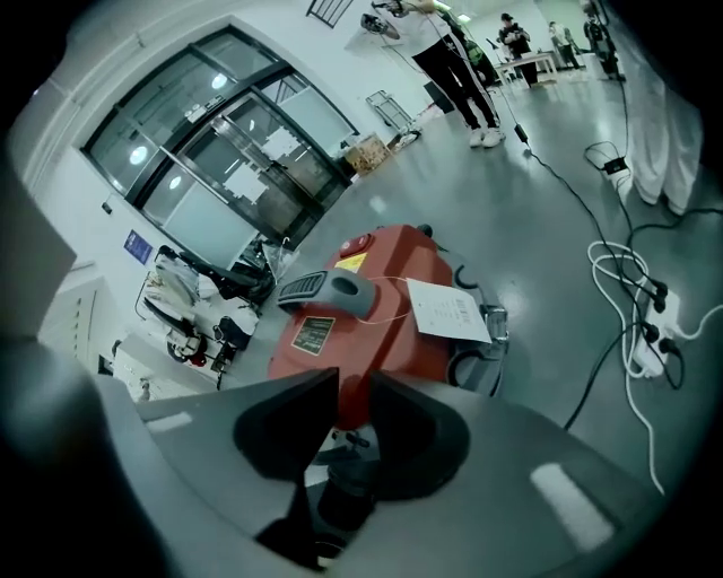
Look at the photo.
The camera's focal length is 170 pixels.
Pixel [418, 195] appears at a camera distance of 1063 mm.
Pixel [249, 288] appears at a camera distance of 2093 mm.
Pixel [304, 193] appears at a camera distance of 2498 mm.
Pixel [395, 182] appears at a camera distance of 1503 mm.
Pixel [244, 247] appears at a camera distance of 2314 mm.
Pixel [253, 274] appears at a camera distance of 2557 mm.
